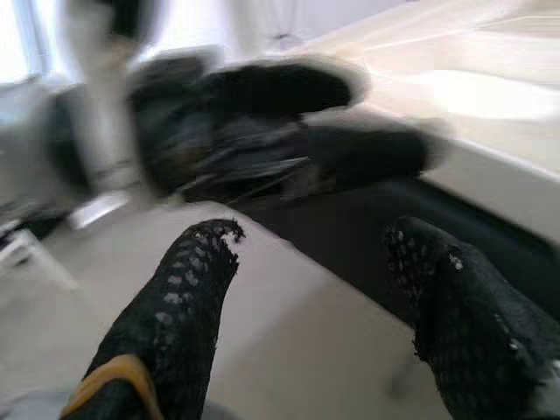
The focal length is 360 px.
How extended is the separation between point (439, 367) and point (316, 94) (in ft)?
0.355

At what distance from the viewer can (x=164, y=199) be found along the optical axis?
0.434 ft

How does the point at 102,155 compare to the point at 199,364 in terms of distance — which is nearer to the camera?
the point at 199,364

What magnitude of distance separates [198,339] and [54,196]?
0.356 ft

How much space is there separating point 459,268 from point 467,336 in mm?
13

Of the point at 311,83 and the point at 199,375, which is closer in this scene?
the point at 199,375

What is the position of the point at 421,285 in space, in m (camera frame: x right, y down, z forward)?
(0.032, 0.018, 0.082)

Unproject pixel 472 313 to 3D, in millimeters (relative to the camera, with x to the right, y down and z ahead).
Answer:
(34, 19, 64)

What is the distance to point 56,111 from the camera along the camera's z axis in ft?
0.423

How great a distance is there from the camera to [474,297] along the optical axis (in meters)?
0.065

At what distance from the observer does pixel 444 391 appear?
72 mm

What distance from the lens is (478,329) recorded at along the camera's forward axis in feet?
0.205

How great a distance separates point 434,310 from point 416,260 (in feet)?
0.039

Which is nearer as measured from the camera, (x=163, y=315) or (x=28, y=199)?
(x=163, y=315)

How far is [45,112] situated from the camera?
0.129 meters

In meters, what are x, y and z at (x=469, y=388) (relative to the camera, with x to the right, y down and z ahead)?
(0.034, 0.033, 0.065)

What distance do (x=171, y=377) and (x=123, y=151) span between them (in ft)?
0.301

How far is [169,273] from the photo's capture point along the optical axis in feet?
0.230

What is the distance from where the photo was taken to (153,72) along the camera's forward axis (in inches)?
4.91

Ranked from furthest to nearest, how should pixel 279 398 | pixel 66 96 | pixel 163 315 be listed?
pixel 279 398 → pixel 66 96 → pixel 163 315

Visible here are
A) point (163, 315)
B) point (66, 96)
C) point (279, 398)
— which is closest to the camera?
point (163, 315)

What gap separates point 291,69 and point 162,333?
11.4cm

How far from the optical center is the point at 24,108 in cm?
13.1
